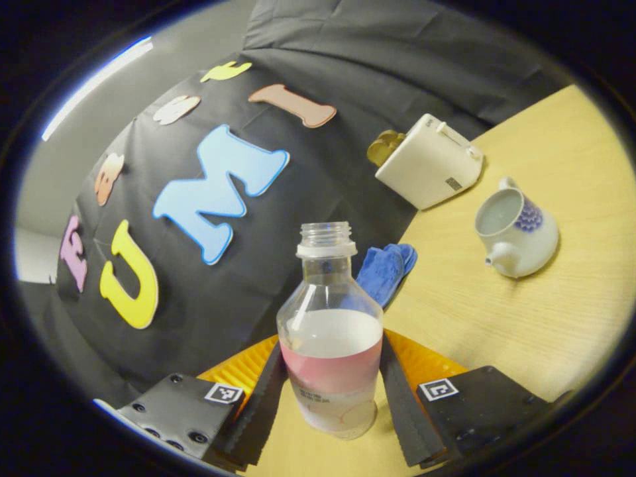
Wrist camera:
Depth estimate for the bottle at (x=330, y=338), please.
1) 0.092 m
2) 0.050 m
1
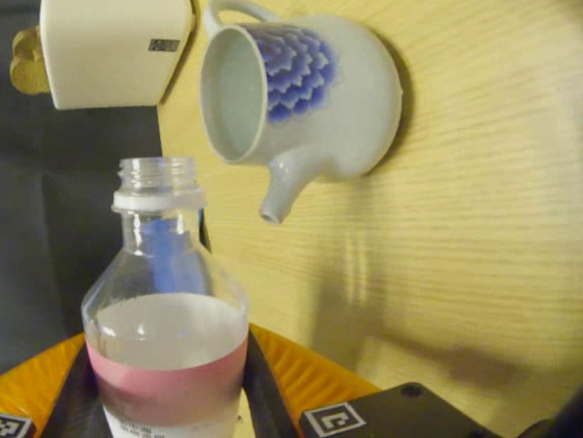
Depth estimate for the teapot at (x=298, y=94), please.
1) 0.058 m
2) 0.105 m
2
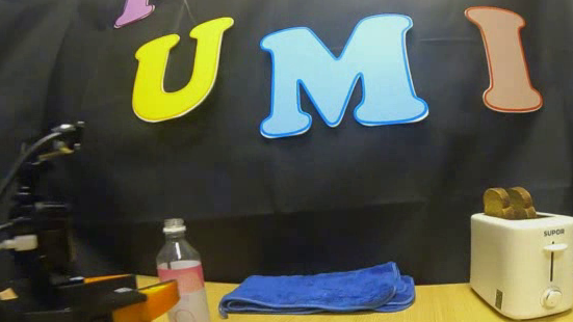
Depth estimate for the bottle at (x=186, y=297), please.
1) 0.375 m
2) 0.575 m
1
